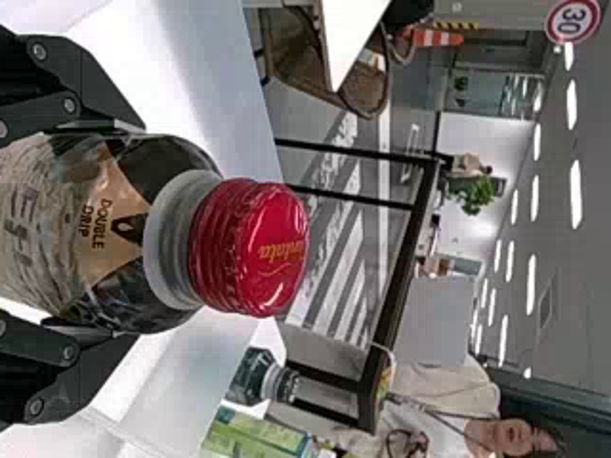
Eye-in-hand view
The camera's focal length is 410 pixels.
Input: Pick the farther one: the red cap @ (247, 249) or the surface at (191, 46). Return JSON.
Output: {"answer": "surface at (191, 46)"}
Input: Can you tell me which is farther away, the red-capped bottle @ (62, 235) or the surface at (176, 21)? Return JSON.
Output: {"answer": "surface at (176, 21)"}
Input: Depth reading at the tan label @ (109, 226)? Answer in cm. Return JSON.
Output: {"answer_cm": 10.7}
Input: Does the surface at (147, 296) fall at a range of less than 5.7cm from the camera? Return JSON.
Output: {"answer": false}
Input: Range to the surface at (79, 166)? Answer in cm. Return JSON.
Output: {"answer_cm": 10.9}
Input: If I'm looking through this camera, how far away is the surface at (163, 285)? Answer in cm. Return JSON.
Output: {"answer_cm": 11.2}
